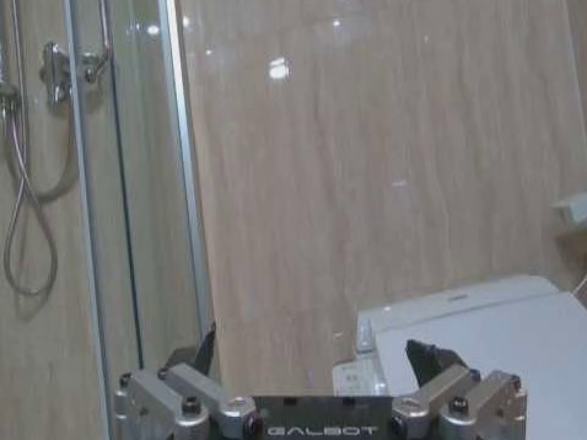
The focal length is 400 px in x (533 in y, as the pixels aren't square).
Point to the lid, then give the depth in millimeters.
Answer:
(539, 380), 595 millimeters

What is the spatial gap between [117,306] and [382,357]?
1.558ft

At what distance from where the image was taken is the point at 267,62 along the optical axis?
1171 mm

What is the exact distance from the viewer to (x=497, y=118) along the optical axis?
1.101 metres

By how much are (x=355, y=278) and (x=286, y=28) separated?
1.892 ft

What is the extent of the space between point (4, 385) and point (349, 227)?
1.048m

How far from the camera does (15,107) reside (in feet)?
3.965

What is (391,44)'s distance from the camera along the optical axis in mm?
1149

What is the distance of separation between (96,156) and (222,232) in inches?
18.00

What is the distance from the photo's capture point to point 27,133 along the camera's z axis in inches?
48.87

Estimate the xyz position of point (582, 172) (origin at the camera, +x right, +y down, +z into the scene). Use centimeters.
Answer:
(77.8, -9.5, 106.2)

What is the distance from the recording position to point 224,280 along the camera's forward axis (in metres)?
1.108

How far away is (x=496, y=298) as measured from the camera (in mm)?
794

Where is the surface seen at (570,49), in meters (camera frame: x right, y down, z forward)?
(0.772, -0.355, 1.103)

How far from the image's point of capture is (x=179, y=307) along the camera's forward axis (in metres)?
1.062
